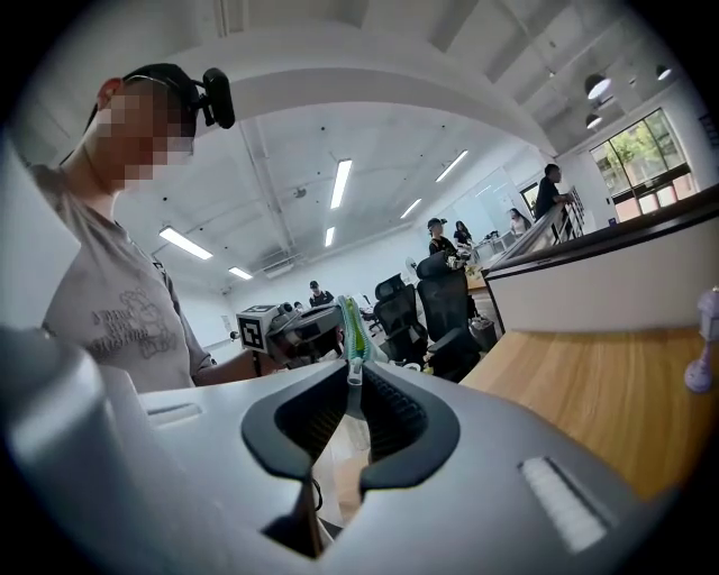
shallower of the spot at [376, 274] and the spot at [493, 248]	The spot at [493, 248]
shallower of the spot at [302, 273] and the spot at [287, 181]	The spot at [287, 181]
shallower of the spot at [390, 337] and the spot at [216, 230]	The spot at [390, 337]
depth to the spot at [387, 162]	372 centimetres
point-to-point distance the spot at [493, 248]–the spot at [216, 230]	659 centimetres
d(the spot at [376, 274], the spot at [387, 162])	357 centimetres
